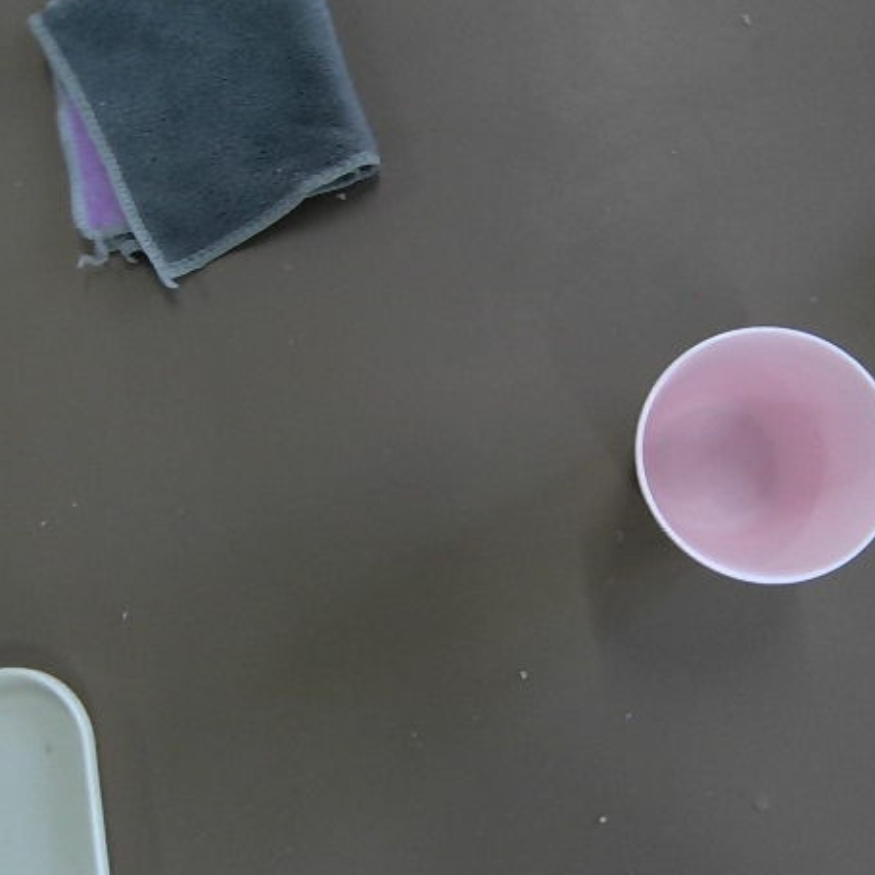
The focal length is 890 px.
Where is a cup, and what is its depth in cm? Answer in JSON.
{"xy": [768, 448], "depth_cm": 34.2}
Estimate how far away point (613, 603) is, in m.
0.345
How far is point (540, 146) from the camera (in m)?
0.367
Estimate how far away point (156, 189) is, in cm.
37.3
